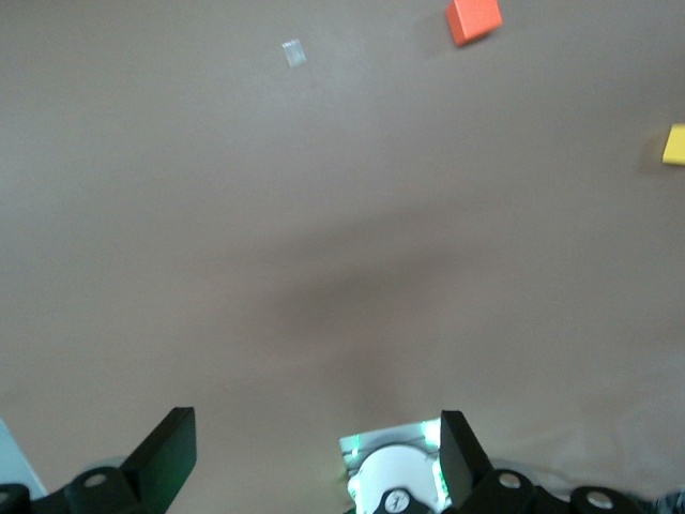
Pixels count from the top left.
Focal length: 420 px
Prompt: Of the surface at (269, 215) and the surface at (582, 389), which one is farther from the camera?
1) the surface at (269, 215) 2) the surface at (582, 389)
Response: 2

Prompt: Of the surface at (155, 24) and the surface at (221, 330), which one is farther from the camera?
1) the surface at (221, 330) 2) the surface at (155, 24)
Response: 1

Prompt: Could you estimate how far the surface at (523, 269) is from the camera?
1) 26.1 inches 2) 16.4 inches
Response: 1

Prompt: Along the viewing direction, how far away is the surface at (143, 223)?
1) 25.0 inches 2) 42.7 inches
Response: 1

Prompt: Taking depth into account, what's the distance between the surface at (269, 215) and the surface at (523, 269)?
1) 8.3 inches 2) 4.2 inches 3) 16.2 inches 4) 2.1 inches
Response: 3

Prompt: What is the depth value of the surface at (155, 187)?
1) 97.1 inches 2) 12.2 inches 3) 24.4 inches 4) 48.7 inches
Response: 3

